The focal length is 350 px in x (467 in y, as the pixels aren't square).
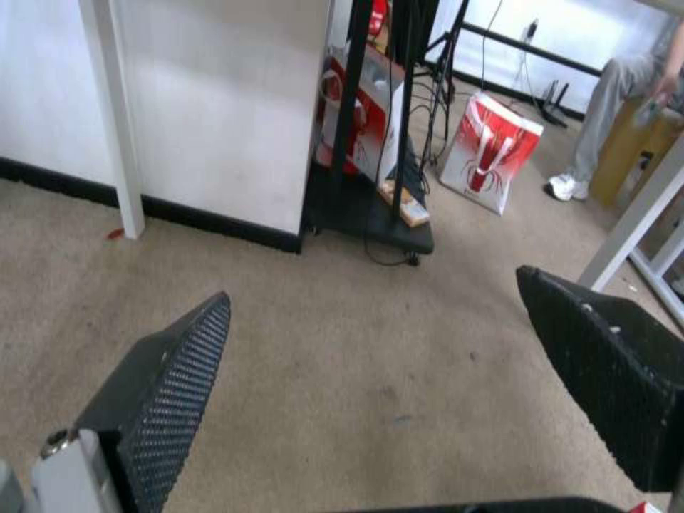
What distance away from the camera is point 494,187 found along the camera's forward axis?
4.638ft

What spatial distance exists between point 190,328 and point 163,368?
1.4 cm

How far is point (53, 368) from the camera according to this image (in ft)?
2.105

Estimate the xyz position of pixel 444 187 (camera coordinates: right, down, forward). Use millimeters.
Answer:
(441, -246, 1495)

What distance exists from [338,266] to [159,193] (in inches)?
19.91

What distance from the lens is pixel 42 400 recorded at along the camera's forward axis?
1.981 feet

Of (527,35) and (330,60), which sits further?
(527,35)

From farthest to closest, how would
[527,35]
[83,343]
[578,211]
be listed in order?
1. [527,35]
2. [578,211]
3. [83,343]

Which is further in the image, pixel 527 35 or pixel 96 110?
pixel 527 35

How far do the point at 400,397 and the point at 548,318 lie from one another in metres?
0.729

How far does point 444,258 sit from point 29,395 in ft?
3.534

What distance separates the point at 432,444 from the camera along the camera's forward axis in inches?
29.00

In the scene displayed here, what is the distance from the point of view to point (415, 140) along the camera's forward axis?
175.6cm

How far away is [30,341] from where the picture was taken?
0.663 metres

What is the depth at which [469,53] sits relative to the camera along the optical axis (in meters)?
2.613

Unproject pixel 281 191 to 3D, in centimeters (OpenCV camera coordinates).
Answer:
(-16.3, -14.3, 91.4)

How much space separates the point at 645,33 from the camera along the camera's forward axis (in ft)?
8.220

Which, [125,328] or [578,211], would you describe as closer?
[125,328]

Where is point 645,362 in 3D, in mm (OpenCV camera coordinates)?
(61, 15, 69)

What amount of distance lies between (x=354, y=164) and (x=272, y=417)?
696 millimetres

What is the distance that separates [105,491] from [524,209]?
1.749 meters

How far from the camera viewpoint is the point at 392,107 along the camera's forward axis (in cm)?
94.9

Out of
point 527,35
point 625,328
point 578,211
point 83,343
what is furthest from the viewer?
point 527,35
